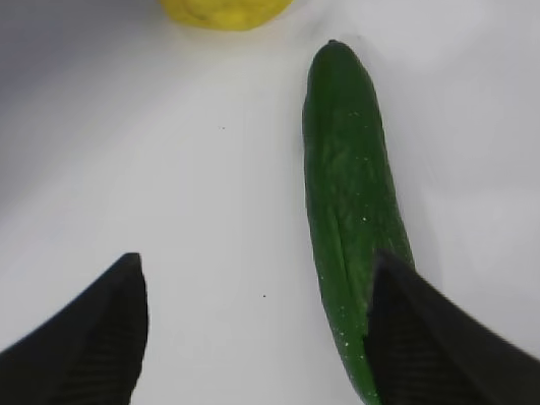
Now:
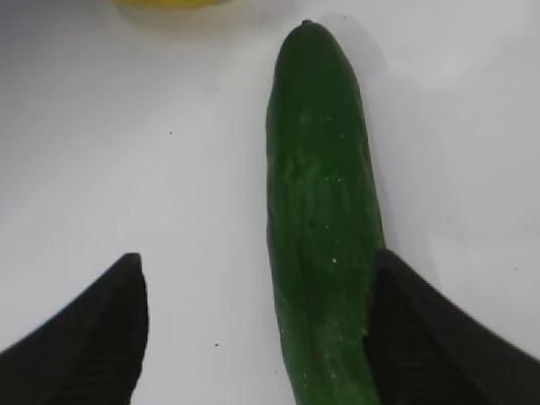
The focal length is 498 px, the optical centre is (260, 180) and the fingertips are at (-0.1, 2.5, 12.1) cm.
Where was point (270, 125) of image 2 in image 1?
[308, 119]
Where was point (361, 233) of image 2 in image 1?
[383, 198]
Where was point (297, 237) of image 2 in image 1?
[334, 204]
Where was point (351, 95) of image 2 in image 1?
[369, 95]
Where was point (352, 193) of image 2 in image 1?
[376, 169]
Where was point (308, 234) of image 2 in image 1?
[342, 201]
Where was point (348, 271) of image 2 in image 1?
[375, 226]
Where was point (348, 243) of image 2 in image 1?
[374, 206]
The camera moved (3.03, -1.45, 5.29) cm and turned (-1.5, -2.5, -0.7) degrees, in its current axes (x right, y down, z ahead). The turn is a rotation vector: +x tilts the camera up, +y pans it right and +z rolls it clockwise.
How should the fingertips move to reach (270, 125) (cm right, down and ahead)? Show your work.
Same point in image 1: (308, 119)
Lens distortion: small
Corrected for the turn = (308, 119) rotated by (1.5, 2.5, 0.7) degrees = (331, 106)
Parallax in x = 331 − 270 = 61 px
Pixels from centre = 331 − 260 = 71 px
Depth = (focal length × move right − pixels from centre × move ahead) / parallax = (498 × 3.03 − 71 × 5.29) / 61 = (1508.94 − 375.59) / 61 = 1133.35 / 61 = 18.6 cm
Right of the camera = (x − centre x) × depth / focal length = (270 − 260) × 18.6 / 498 = 0.4 cm
Down from the camera = (y − centre y) × depth / focal length = (125 − 180) × 18.6 / 498 = -2.1 cm
From the fingertips = (right, down, depth) − fingertips = (0.4, -2.1, 18.6) − (-0.1, 2.5, 12.1) = (0.5, -4.6, 6.5) cm
Between the fingers? no
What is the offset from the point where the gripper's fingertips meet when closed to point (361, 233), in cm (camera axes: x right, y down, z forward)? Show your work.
Same point in image 1: (383, 198)
Lens distortion: small
Corrected for the turn = (383, 198) rotated by (1.5, 2.5, 0.7) degrees = (406, 187)
Parallax in y = 187 − 233 = -46 px
Pixels from centre = 187 − 180 = 7 px
Depth = (focal length × move down − pixels from centre × move ahead) / parallax = (498 × (-1.45) − 7 × 5.29) / (-46) = (-722.1 − 37.03) / (-46) = -759.13 / (-46) = 16.5 cm
Right of the camera = (x − centre x) × depth / focal length = (361 − 260) × 16.5 / 498 = 3.3 cm
Down from the camera = (y − centre y) × depth / focal length = (233 − 180) × 16.5 / 498 = 1.8 cm
From the fingertips = (right, down, depth) − fingertips = (3.3, 1.8, 16.5) − (-0.1, 2.5, 12.1) = (3.4, -0.7, 4.4) cm
Between the fingers? no
